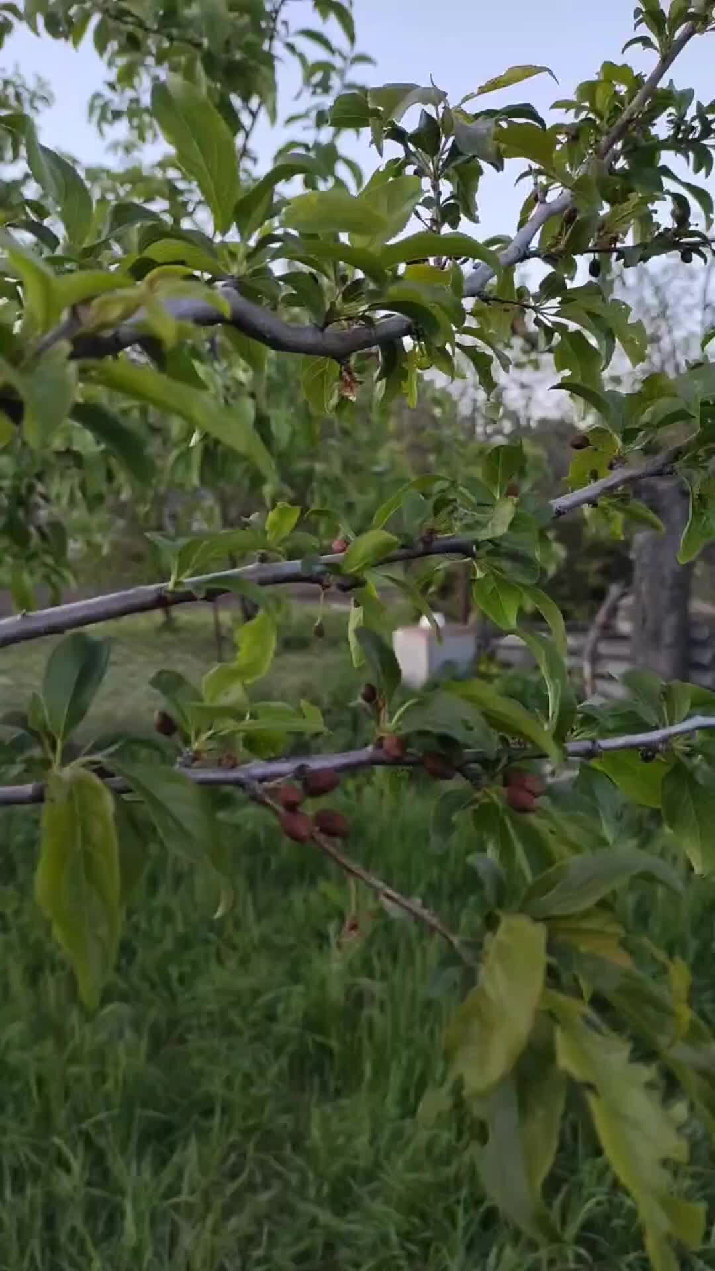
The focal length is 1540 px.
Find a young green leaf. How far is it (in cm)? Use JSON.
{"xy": [81, 876], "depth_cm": 54.1}
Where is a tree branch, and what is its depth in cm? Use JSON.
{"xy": [357, 333], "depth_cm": 58.3}
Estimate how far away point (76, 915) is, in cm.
53.9
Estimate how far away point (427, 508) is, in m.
0.640
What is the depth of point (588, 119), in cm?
69.4
